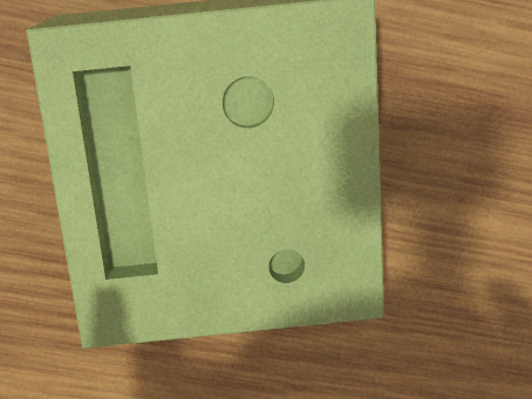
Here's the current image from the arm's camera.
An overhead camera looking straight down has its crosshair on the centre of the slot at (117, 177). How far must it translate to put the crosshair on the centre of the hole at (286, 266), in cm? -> about 5 centimetres
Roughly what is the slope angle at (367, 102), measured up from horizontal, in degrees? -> about 0 degrees
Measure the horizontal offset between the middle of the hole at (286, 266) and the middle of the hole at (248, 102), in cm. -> about 5 centimetres
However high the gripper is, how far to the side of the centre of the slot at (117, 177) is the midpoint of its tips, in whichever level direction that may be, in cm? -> about 3 centimetres
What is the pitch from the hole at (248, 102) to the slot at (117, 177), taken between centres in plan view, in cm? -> about 4 centimetres
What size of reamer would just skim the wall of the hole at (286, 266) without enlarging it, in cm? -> about 1 centimetre
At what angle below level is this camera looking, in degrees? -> about 72 degrees
